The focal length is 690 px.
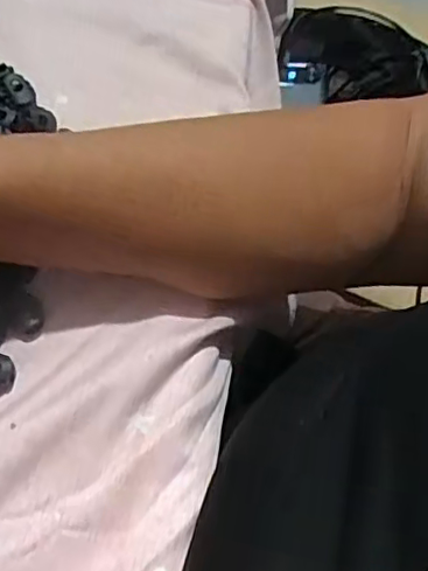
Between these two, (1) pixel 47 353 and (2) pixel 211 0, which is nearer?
(1) pixel 47 353

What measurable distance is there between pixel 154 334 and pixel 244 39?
192 millimetres

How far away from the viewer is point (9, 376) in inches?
12.25

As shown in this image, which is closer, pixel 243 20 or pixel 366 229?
pixel 366 229

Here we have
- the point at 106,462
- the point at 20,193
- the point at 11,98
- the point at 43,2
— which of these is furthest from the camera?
the point at 43,2

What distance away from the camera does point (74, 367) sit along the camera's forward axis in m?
0.316

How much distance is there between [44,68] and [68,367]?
0.577 ft

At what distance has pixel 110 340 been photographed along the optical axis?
1.060 ft

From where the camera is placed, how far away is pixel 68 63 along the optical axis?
15.18 inches

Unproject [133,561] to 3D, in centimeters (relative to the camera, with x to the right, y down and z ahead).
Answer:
(-3.4, 11.5, 28.5)

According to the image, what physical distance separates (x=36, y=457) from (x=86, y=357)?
0.050 m

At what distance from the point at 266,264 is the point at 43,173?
0.354 feet

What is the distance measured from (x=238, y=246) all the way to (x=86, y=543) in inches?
5.62

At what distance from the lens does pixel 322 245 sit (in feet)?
1.021

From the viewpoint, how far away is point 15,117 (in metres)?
0.353

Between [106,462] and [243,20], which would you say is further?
[243,20]

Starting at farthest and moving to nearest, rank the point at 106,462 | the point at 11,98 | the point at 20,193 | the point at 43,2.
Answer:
1. the point at 43,2
2. the point at 11,98
3. the point at 106,462
4. the point at 20,193

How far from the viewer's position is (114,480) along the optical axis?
299 mm

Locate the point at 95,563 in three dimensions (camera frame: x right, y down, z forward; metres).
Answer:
(-0.050, 0.116, 0.284)

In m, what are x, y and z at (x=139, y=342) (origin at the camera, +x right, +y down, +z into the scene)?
(-0.035, 0.027, 0.321)

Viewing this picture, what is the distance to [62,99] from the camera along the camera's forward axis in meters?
0.375

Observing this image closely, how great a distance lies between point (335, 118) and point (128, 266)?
0.382 feet

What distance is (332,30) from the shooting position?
2.241ft
